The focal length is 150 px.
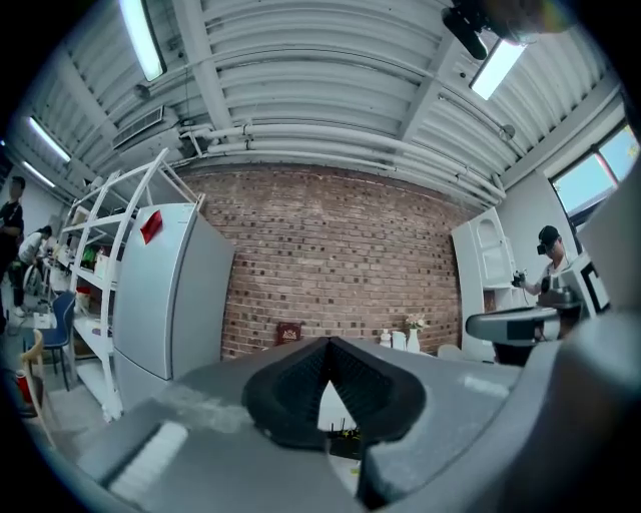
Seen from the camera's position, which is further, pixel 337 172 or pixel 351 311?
pixel 337 172

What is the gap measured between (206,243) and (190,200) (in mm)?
827

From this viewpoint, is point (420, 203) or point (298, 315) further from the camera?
point (420, 203)

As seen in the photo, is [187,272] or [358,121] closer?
[187,272]

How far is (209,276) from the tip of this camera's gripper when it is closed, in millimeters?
959

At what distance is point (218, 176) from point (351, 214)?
1.50 m

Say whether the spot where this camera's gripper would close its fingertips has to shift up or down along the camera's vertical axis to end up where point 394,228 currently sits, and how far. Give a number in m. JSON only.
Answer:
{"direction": "up", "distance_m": 0.335}

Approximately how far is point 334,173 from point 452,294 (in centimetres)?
170.3

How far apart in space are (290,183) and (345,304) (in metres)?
1.21

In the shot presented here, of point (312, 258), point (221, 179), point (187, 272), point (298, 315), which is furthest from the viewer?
point (221, 179)

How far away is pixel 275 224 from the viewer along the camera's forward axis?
1240mm

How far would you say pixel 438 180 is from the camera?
140.5 centimetres

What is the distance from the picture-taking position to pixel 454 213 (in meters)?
1.49

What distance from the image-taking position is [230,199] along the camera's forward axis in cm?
127.7

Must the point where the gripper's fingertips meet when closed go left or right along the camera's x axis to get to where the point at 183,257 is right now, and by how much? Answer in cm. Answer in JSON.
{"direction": "left", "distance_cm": 66.0}

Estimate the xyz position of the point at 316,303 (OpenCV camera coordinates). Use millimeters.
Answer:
(-55, 328, 1093)

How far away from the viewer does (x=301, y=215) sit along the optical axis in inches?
50.54

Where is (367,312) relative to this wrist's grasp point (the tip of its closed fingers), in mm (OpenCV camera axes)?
(318, 355, 990)

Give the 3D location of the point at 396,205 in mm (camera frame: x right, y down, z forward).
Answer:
(730, -542, 1410)

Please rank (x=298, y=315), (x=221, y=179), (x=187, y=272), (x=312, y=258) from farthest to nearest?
(x=221, y=179)
(x=312, y=258)
(x=298, y=315)
(x=187, y=272)

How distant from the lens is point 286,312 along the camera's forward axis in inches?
41.56

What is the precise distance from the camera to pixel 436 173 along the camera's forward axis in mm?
1294

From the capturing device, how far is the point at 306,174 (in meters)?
1.43

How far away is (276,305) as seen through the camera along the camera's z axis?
106.3 cm

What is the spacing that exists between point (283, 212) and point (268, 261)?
450mm

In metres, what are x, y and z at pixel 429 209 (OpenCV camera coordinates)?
(1.170, -0.550, 1.450)

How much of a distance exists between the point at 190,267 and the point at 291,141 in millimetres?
1327
